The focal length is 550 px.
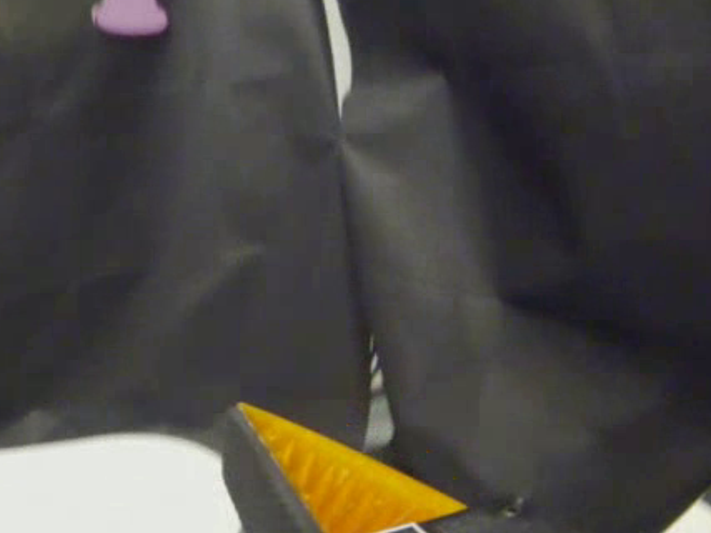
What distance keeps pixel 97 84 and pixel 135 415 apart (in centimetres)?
77.8

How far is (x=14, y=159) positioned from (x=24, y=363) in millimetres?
480

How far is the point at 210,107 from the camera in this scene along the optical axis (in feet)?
3.218

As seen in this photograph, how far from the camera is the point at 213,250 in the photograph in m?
1.040

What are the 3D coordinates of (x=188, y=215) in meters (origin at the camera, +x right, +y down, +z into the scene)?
(-0.320, -0.113, 1.018)

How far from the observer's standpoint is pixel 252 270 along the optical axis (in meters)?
1.075

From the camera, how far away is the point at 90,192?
3.027ft

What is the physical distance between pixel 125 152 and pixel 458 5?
0.686 metres

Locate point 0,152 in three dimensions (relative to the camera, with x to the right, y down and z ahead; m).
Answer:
(-0.628, -0.241, 0.814)

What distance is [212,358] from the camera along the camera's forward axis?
3.605 ft

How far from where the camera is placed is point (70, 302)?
94.3 centimetres

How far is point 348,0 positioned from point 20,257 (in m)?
0.855

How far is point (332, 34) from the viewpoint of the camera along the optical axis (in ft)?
3.303

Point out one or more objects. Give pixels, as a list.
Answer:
- toilet lid (82, 532)

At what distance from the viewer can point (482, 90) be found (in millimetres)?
837
